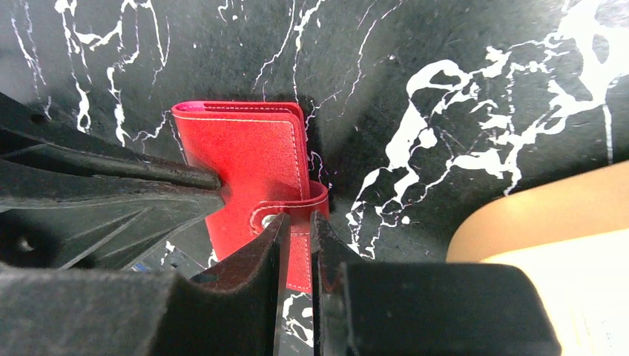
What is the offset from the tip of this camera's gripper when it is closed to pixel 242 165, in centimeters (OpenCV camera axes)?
(-2.9, -2.6, 1.3)

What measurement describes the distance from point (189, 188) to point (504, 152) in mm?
139

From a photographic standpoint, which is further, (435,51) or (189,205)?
(189,205)

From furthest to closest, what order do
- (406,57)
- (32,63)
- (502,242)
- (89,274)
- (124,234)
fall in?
(32,63) > (124,234) > (406,57) > (502,242) > (89,274)

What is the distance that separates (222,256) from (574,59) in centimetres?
19.8

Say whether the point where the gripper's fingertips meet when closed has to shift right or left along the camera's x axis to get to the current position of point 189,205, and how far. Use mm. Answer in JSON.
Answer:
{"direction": "left", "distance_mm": 53}

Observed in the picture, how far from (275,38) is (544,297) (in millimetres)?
162

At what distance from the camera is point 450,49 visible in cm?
11.5

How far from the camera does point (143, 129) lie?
206mm

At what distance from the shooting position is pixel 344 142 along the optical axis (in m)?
0.15

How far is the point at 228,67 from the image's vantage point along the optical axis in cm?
15.7

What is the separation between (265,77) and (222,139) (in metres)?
0.04

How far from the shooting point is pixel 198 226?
0.23 m

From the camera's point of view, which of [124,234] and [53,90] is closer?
[124,234]

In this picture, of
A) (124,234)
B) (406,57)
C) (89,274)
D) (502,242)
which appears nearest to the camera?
(89,274)

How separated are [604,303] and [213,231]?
0.627 feet

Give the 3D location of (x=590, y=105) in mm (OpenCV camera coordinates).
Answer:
(92, -25, 106)

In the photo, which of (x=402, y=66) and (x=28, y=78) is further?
(x=28, y=78)

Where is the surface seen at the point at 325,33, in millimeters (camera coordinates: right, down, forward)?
(4, -60, 131)

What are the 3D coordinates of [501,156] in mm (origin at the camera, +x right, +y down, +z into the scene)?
(73, -10, 125)

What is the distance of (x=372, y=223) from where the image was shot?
0.17 meters

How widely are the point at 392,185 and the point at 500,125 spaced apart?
5.1cm

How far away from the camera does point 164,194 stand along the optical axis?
144 millimetres

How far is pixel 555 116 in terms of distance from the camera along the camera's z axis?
0.366 feet

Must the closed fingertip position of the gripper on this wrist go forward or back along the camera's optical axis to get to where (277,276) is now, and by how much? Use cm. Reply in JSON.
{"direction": "back", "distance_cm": 5.2}

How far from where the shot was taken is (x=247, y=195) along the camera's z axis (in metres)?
0.17

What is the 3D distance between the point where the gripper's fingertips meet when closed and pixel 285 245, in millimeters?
28
